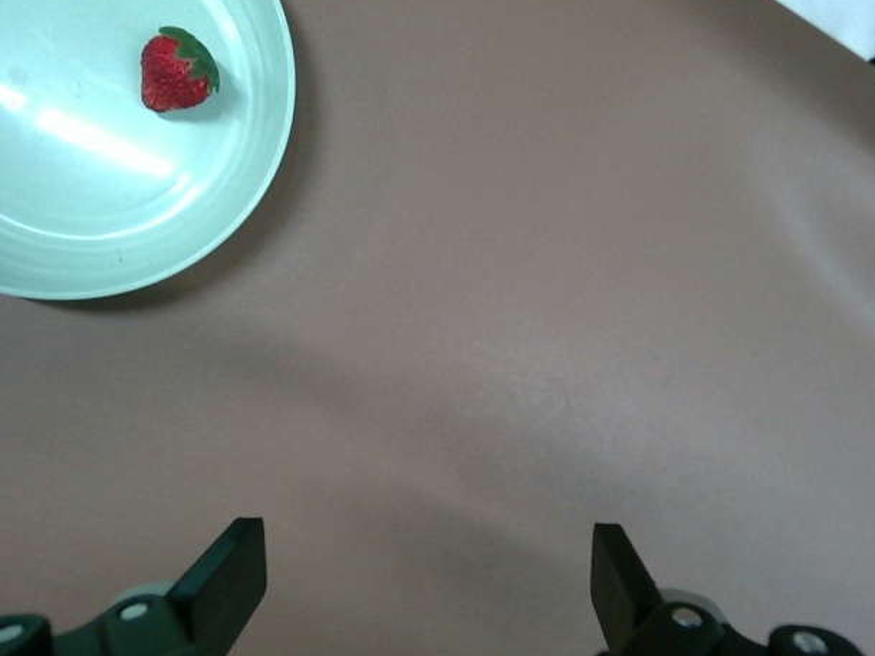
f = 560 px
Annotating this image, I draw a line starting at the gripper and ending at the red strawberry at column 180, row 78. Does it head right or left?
left
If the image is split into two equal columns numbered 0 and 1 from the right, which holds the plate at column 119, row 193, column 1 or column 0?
column 1
